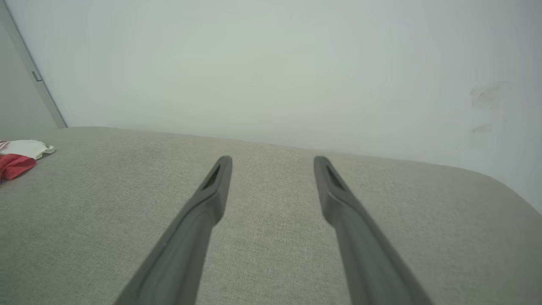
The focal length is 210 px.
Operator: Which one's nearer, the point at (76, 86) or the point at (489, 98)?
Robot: point at (489, 98)
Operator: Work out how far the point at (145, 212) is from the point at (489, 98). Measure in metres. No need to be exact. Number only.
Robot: 0.75
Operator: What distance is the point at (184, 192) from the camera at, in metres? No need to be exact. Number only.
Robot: 0.31
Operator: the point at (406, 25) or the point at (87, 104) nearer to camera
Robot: point at (406, 25)
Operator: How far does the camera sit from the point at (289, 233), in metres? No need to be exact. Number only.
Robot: 0.25
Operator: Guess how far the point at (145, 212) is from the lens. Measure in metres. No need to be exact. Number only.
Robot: 0.27
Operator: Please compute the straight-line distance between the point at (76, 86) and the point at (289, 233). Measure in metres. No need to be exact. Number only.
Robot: 0.90
